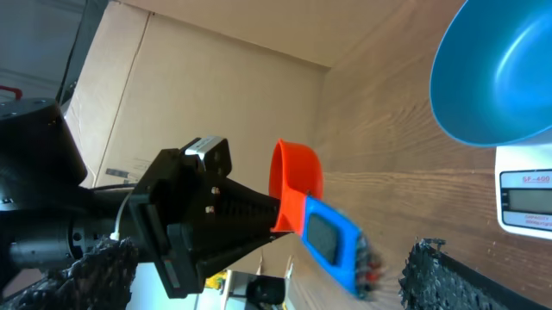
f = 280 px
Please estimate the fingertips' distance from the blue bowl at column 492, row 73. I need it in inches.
13.2
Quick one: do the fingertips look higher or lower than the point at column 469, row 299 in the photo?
higher
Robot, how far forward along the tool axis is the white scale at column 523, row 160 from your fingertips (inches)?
7.0
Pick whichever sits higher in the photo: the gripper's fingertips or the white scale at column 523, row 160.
the white scale at column 523, row 160
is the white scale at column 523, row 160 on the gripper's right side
yes
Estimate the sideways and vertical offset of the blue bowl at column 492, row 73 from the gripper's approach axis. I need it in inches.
right by 9.2 / up by 1.0
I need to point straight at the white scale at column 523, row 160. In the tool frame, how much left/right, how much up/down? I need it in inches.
right by 9.8 / down by 2.0
